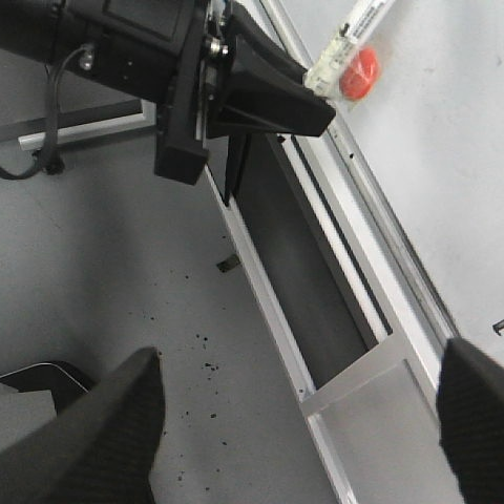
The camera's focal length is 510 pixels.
lateral move to align with the whiteboard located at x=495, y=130 = Right 8.5 centimeters.
the marker located at x=321, y=79 relative offset (hand frame) = Right 1.0 centimeters, up 5.5 centimeters, forward 18.9 centimeters.
the whiteboard camera range = 23.0 centimeters.
Image vertical correction to aim the jaws at the whiteboard = Up.
